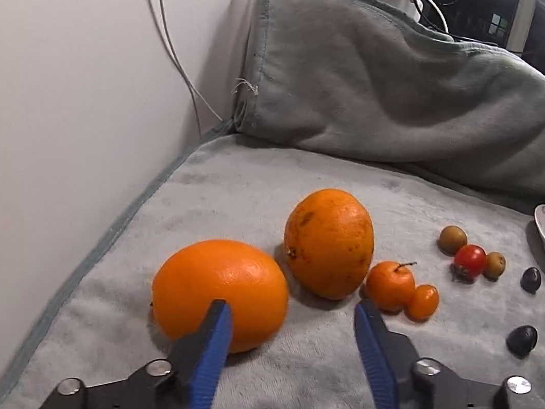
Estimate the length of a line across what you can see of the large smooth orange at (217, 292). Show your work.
Physical size ≈ 7.4 cm
Opposite edges: (154, 278), (287, 309)
Apparent size = sqrt((287 - 154)^2 + (309 - 278)^2) = 137 px
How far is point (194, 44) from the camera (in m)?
0.29
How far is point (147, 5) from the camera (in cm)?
18.9
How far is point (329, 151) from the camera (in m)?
0.38
